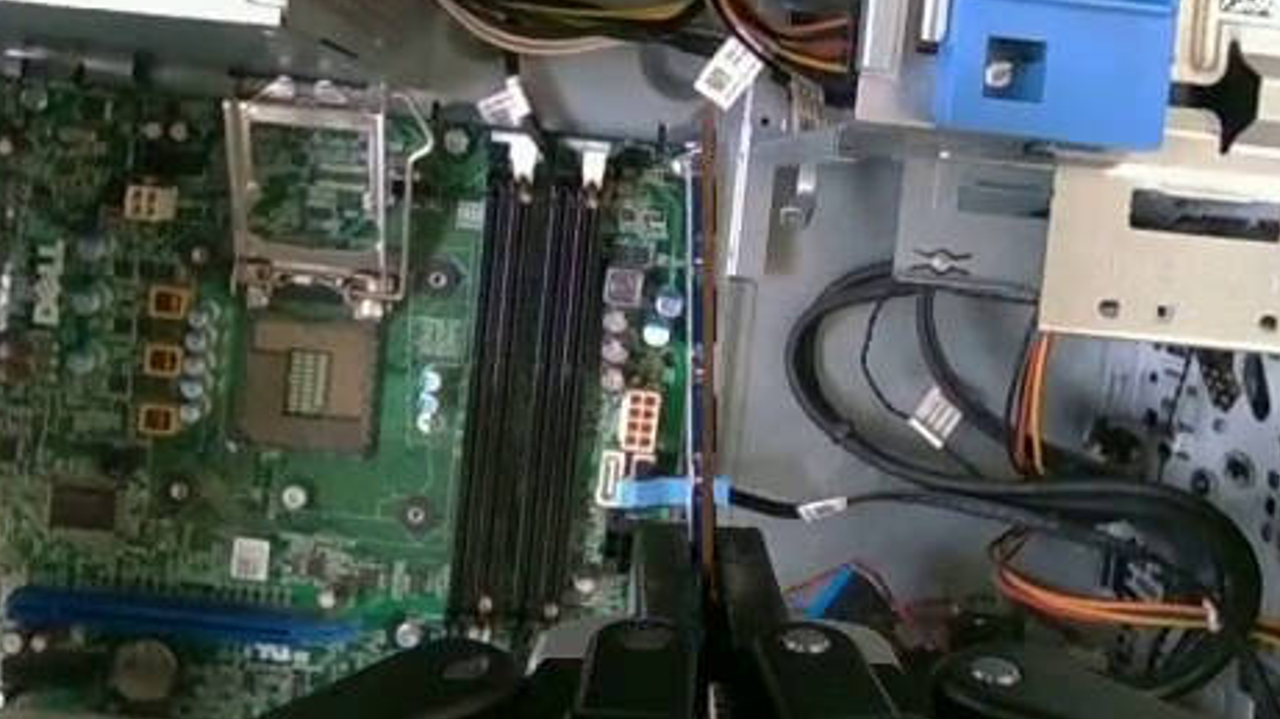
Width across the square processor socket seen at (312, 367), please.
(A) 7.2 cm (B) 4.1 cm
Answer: B
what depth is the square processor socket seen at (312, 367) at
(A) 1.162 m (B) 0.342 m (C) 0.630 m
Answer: B
